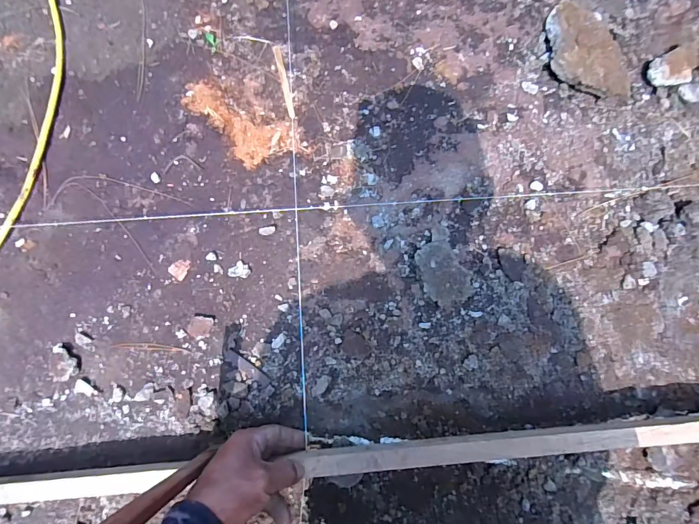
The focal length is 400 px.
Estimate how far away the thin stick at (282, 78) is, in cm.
58.4
